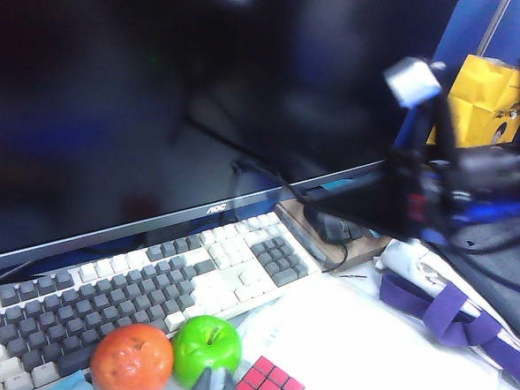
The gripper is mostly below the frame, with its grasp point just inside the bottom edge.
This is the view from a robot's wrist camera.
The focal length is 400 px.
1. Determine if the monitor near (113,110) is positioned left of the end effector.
Yep
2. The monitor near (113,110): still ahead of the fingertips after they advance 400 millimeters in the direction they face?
Nope
